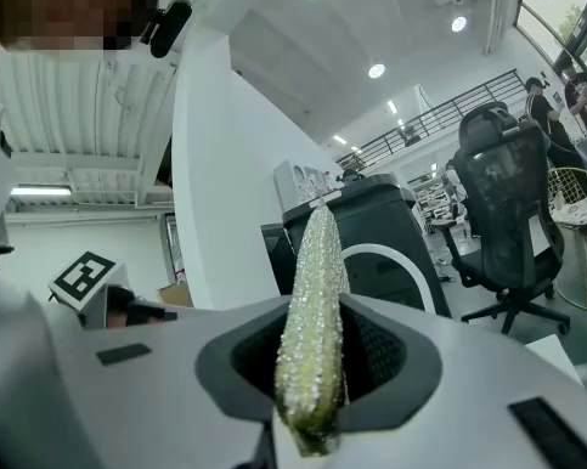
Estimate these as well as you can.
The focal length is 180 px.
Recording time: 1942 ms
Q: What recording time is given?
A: 1942 ms
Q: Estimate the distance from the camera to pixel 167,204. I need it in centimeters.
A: 359
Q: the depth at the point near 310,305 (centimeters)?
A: 9
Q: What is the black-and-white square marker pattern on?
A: The marker pattern is on a white block at the left.
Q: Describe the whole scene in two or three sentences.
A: A low, wide-angle view looks up into a bright, white-walled indoor space with a high ceiling and a railing along an upper level. A pale yellow-green, bumpy, tapered object stands out in the foreground, in front of a dark octagonal frame on a grey surface. Behind it are a dark bin-like container, a black office chair and a few people at the right edge.
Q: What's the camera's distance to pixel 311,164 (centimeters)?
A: 289
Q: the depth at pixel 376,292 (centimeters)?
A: 64
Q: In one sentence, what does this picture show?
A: It shows a close-up of a glittery, tapered yellow-green object in a large white workspace with an office chair and people in the background.
